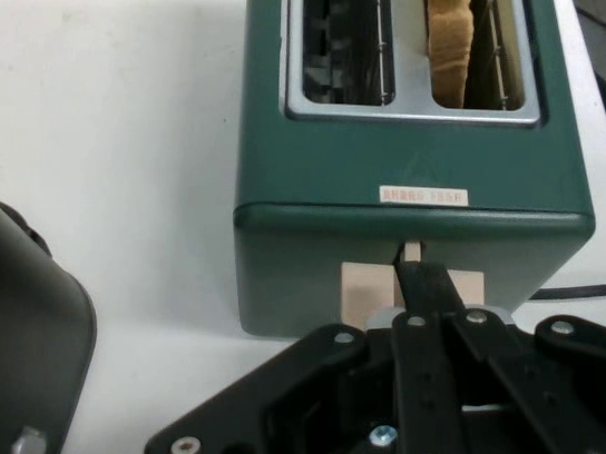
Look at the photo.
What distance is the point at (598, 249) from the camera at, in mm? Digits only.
399
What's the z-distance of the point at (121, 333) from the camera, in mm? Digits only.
365
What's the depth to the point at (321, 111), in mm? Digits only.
238
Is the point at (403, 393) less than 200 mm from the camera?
Yes.
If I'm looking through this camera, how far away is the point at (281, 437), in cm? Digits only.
12.5
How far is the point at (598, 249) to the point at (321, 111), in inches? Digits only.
9.4
